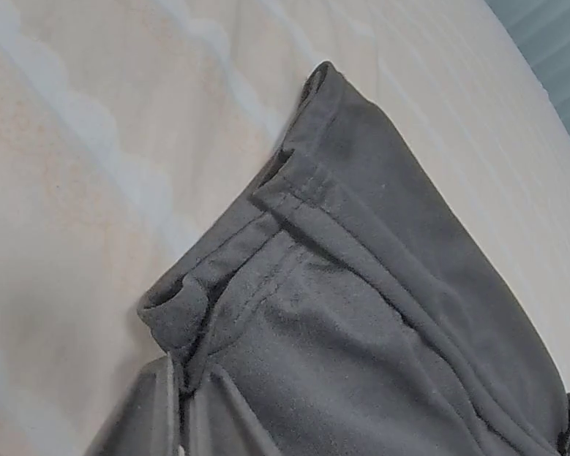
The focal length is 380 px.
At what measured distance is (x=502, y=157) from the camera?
1.402 ft

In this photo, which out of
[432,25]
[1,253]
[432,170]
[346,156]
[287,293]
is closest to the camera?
[1,253]

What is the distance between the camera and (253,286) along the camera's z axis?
122 mm

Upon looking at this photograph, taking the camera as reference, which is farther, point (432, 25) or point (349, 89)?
point (432, 25)

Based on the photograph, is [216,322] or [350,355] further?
[350,355]

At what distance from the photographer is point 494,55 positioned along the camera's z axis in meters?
0.67

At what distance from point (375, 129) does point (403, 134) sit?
0.08m

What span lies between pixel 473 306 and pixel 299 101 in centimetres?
15.8

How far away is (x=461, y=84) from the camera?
418 millimetres

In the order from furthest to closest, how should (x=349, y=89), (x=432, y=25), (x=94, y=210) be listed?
1. (x=432, y=25)
2. (x=349, y=89)
3. (x=94, y=210)

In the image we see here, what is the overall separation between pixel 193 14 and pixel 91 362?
15.6cm

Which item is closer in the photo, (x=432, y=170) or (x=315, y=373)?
(x=315, y=373)

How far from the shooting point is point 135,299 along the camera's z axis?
4.34 inches

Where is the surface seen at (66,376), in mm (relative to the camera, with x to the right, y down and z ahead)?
(-59, 45, 94)

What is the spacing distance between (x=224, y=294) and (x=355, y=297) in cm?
5.7

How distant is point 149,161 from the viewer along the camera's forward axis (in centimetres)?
12.4

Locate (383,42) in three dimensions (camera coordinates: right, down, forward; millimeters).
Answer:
(90, -154, 306)

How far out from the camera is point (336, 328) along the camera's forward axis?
0.14 meters

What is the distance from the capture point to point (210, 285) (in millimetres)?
118

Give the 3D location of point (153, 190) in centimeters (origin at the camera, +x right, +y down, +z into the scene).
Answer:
(-4.4, -1.2, 12.2)

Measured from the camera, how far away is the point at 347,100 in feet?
0.65

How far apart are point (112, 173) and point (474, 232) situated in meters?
0.28

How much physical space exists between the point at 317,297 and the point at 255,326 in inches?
1.03
